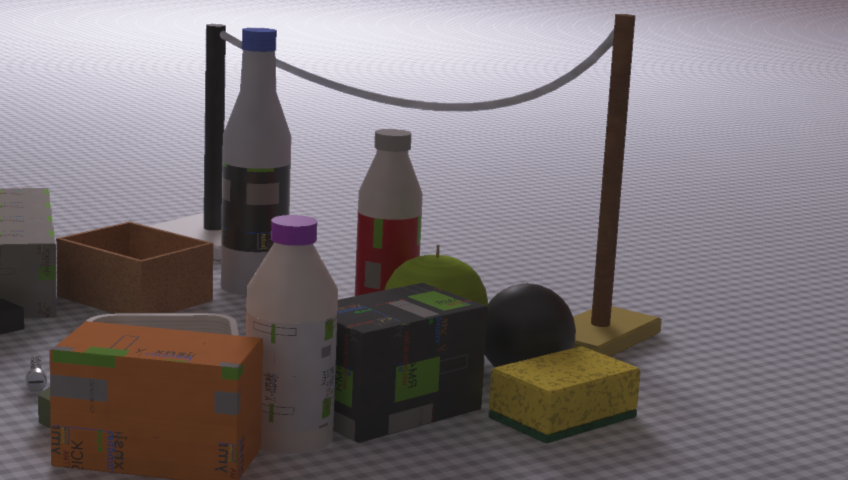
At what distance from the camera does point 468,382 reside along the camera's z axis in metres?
1.10

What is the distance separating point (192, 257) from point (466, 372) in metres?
0.32

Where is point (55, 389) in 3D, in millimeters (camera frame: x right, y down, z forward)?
(-232, 94, 971)

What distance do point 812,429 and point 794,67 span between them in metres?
1.98

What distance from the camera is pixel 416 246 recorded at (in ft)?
4.17

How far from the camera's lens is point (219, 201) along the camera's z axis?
151.2 centimetres

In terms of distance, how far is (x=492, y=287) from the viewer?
56.11 inches

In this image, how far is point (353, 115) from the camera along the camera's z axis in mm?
2252

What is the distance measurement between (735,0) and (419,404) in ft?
11.10

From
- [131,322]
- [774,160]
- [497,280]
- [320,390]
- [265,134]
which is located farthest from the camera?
[774,160]

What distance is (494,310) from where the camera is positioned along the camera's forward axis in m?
1.16

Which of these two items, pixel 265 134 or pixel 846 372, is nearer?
pixel 846 372

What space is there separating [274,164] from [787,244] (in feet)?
1.96

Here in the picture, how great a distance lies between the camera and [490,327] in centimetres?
115.9

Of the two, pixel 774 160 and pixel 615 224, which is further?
pixel 774 160

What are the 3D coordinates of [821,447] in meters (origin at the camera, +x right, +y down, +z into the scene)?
(0.278, 0.145, 1.080)

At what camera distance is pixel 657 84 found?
8.815ft

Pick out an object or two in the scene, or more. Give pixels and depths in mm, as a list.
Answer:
- bolt (36, 375): 1108 mm
